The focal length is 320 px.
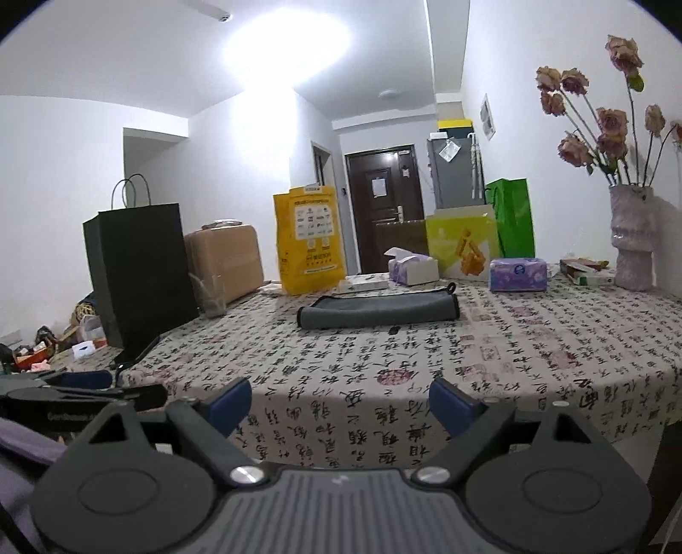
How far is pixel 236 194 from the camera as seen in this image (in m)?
3.28

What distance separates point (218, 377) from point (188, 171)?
386.7 cm

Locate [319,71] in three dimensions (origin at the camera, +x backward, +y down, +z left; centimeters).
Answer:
(-283.8, -266.4, 25.6)

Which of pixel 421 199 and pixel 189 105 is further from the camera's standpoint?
pixel 421 199

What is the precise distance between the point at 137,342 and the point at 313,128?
409.0cm

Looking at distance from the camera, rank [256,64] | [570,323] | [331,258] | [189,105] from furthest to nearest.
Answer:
[189,105] → [256,64] → [331,258] → [570,323]

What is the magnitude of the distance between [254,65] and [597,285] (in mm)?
3418

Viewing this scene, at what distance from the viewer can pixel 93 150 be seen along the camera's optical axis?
2.02 metres

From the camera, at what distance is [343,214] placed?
4913 millimetres

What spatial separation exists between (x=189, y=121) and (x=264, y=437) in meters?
4.25

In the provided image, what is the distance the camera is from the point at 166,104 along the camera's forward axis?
8.812ft

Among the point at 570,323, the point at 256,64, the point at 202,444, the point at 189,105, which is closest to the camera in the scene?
the point at 202,444

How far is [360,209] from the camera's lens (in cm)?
519.6

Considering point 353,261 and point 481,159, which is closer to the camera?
point 481,159

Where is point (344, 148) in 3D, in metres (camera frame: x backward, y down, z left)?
(-4.891, -2.697, -0.026)

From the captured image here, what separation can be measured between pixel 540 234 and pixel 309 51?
8.947 ft

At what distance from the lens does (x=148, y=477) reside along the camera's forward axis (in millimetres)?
49

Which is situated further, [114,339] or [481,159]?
[481,159]

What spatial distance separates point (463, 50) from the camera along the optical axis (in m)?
2.12

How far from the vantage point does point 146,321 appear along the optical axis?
2.181ft

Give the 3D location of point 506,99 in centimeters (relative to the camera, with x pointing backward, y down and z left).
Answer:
(-149.9, -132.7, -104.3)

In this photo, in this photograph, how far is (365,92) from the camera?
11.661ft

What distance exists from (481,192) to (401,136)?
224.0 centimetres
